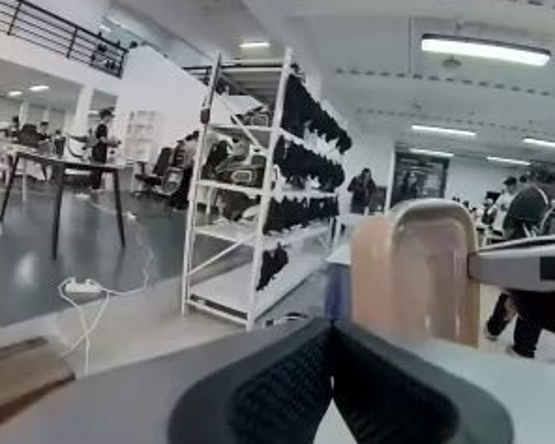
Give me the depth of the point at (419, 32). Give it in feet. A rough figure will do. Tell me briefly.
I'd say 7 feet.
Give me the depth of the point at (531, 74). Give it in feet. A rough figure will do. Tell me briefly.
I'd say 7 feet.
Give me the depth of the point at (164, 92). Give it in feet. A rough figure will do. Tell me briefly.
I'd say 18 feet.
